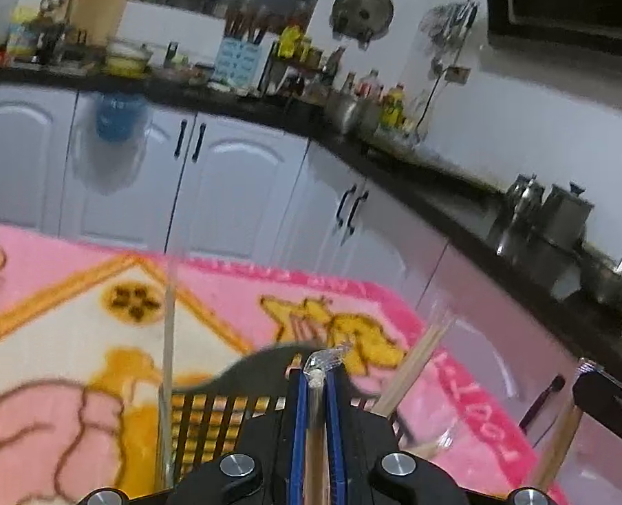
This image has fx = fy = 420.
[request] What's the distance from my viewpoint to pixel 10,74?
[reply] It's 1023 mm away.
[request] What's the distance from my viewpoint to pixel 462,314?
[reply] It's 736 mm away.
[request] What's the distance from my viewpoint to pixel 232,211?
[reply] It's 1518 mm away.
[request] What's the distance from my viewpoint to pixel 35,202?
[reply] It's 1250 mm away.
